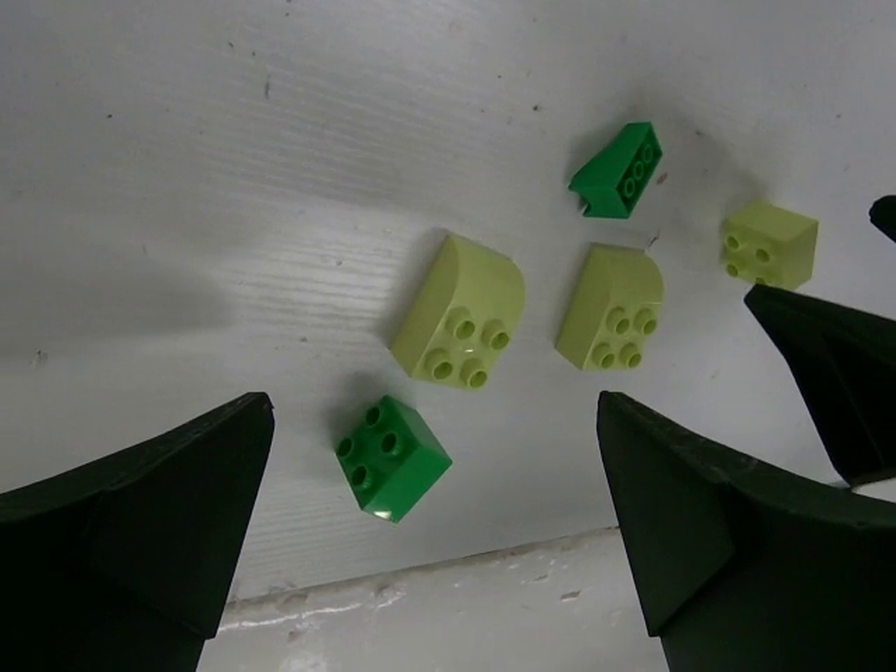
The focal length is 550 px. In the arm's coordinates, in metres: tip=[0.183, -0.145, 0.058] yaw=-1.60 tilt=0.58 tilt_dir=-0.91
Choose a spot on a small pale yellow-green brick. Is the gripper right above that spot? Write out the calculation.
Small pale yellow-green brick: pixel (611, 318)
Where the gripper would land: (367, 323)
Gap right in the picture ≈ 0.092 m
Gap up in the picture ≈ -0.011 m
Picture right, in the arm's axes = (cos(yaw), sin(yaw)) = (cos(-1.60), sin(-1.60)) = (-0.029, -1.000)
Picture up, in the arm's axes = (-sin(yaw), cos(yaw)) = (1.000, -0.029)
Move = gap right × picture right + gap up × picture up = 0.092 × (-0.029, -1.000) + (-0.011) × (1.000, -0.029) = (-0.014, -0.092) m
Goal = tip + move = (0.183, -0.145) + (-0.014, -0.092) = (0.169, -0.237) m
Length of the move = √((-0.014)² + (-0.092)²) = 0.093 m
Lined up (within 0.02 m)? 0.093 ≥ 0.02, so no
